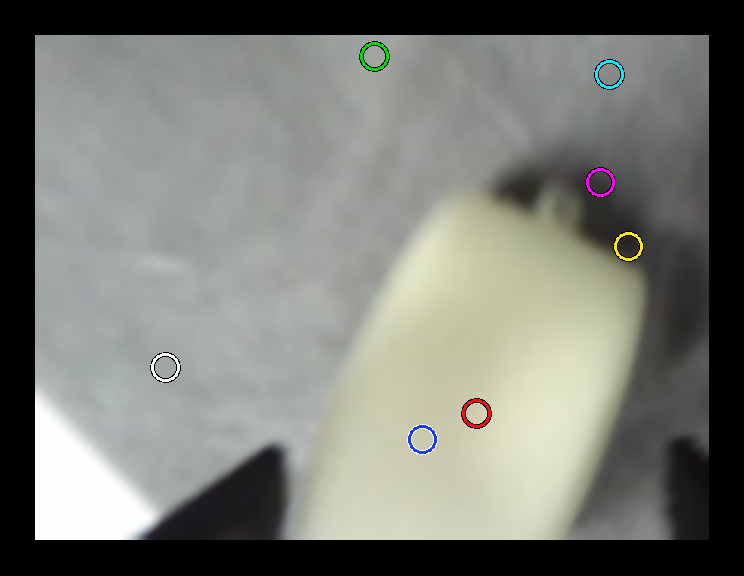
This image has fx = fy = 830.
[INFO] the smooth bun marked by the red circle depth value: 4.0 in
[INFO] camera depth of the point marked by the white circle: 6.3 in
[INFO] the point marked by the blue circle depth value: 4.0 in
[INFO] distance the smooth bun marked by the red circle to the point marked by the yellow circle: 1.7 in
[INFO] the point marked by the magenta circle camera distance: 4.9 in
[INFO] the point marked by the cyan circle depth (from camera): 4.7 in
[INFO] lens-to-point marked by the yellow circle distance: 4.9 in
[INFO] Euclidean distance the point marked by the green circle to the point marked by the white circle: 2.7 in
